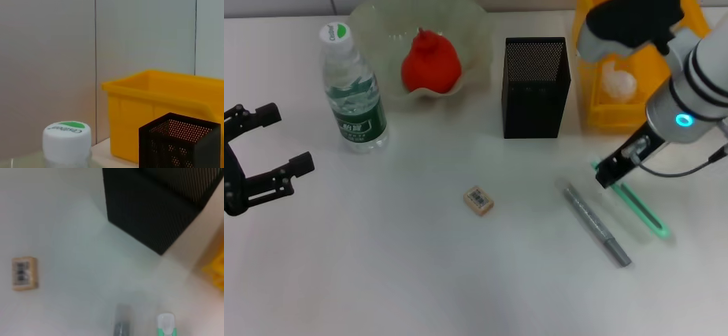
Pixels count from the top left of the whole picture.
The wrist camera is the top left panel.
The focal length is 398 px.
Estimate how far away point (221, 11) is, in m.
0.978
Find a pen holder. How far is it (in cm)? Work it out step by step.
Pixel: (179, 153)
Opposite edges: (139, 149), (221, 149)
Size in the image = 221 − 139 = 82 px
Real size ≈ 9.7 cm
Depth = focal length × real size / size in the image = 398 × 9.7 / 82 = 47.1 cm
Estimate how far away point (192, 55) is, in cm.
101.6
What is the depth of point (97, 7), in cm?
66.4
